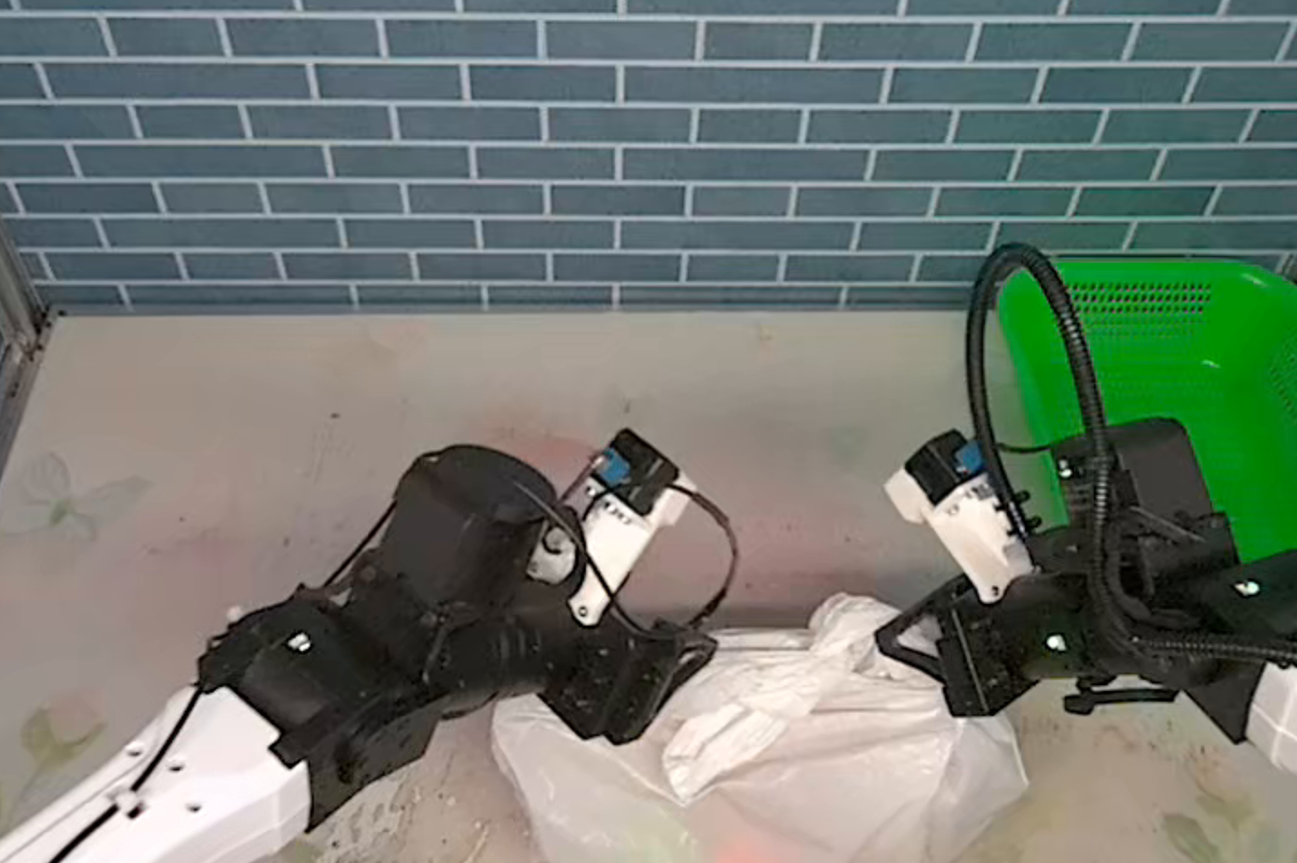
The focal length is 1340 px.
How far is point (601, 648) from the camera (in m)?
0.666
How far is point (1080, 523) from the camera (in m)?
0.675
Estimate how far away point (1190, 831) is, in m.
0.928
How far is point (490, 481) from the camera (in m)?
0.593
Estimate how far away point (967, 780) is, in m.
0.808
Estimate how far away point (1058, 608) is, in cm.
69.5
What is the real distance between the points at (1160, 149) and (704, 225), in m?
0.396
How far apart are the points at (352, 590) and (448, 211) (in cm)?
65.7
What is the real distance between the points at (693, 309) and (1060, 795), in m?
0.549
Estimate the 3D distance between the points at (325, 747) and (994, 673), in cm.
37.6
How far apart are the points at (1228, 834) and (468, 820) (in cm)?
52.5
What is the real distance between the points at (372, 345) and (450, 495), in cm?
68.9
